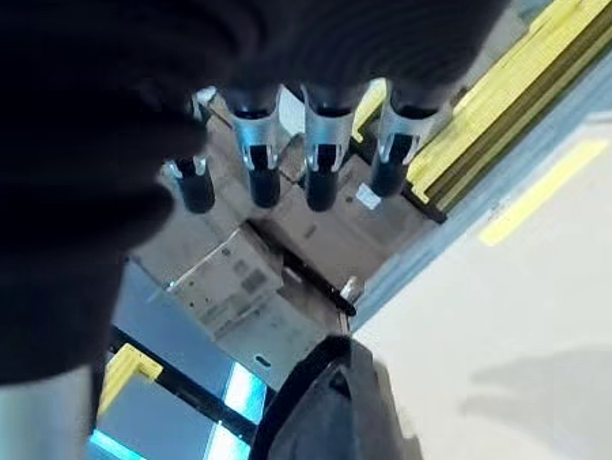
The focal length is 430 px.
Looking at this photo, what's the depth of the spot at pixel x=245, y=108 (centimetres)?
16.2 centimetres
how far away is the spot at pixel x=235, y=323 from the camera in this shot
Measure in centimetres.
134.0 centimetres
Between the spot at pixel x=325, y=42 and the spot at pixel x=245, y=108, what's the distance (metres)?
0.078 metres
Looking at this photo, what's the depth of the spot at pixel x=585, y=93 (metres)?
1.444 metres
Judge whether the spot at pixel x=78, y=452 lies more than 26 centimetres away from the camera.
no
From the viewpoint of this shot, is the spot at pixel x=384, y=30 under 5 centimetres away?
no
